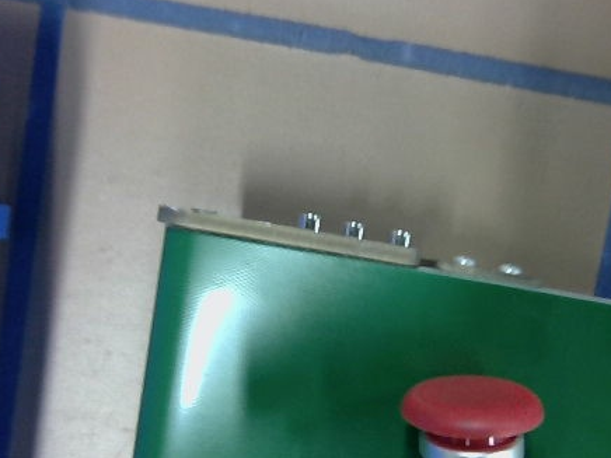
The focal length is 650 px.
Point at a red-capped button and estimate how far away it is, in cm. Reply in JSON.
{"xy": [471, 420], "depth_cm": 18.9}
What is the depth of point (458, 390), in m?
0.199
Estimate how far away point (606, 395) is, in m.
0.205
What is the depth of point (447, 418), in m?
0.190
